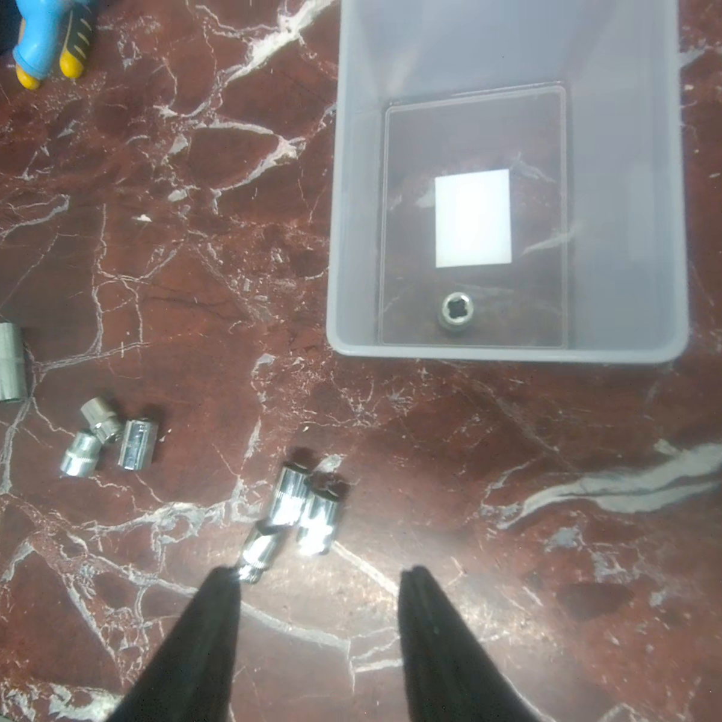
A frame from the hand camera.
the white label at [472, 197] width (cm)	4
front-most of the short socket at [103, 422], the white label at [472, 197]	white label
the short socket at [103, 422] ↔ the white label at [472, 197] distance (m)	0.24
